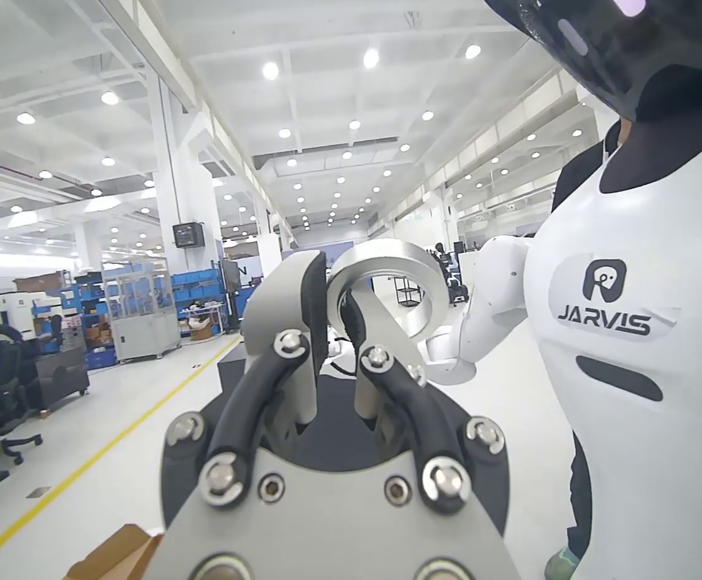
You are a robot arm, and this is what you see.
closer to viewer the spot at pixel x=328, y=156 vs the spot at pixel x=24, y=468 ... The spot at pixel x=24, y=468
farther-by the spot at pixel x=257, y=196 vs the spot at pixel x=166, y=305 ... 1.3 m
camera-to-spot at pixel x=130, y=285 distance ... 5.4 m
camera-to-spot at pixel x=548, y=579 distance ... 1.0 m
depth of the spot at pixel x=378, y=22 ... 3.9 m
